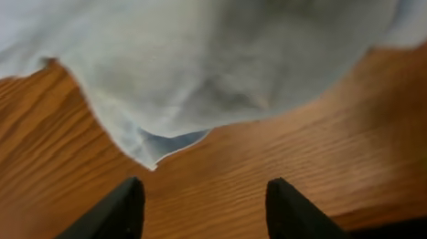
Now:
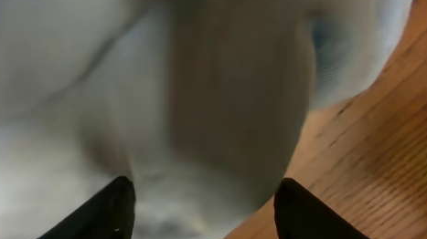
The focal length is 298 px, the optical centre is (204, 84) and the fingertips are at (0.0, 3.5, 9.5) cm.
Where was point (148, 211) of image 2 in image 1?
[230, 81]
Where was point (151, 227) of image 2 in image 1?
[226, 94]
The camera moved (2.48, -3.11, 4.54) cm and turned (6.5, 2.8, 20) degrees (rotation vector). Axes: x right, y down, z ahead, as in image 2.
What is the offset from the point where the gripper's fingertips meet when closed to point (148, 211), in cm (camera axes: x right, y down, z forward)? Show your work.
In image 1: (230, 81)
Lens distortion: small
With the camera's turn undone = (230, 81) rotated by (-6.5, -2.8, -20) degrees = (219, 108)
Shift in y = 108 − 211 = -103 px
Pixels from centre = 108 − 84 = 24 px
Depth = (focal length × move down − pixels from centre × move ahead) ÷ shift = (298 × (-3.11) − 24 × 4.54) ÷ (-103) = (-926.78 − 108.96) ÷ (-103) = -1035.74 ÷ (-103) = 10.1 cm
Right of the camera = (x − centre x) × depth ÷ focal length = (148 − 204) × 10.1 ÷ 298 = -1.9 cm
Down from the camera = (y − centre y) × depth ÷ focal length = (211 − 84) × 10.1 ÷ 298 = 4.3 cm
From the fingertips = (right, down, depth) − fingertips = (-1.9, 4.3, 10.1) − (0.0, 3.5, 9.5) = (-1.9, 0.8, 0.6) cm
Is that point where the fingertips would close? maybe
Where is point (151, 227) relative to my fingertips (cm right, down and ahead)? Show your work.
In image 1: (226, 94)
Lens distortion: small
With the camera's turn undone = (226, 94) rotated by (-6.5, -2.8, -20) degrees = (220, 122)
Shift in y = 122 − 227 = -105 px
Pixels from centre = 122 − 84 = 38 px
Depth = (focal length × move down − pixels from centre × move ahead) ÷ shift = (298 × (-3.11) − 38 × 4.54) ÷ (-105) = (-926.78 − 172.52) ÷ (-105) = -1099.3 ÷ (-105) = 10.5 cm
Right of the camera = (x − centre x) × depth ÷ focal length = (151 − 204) × 10.5 ÷ 298 = -1.9 cm
Down from the camera = (y − centre y) × depth ÷ focal length = (227 − 84) × 10.5 ÷ 298 = 5.0 cm
From the fingertips = (right, down, depth) − fingertips = (-1.9, 5.0, 10.5) − (0.0, 3.5, 9.5) = (-1.9, 1.5, 1.0) cm
Is that point where the fingertips would close? no
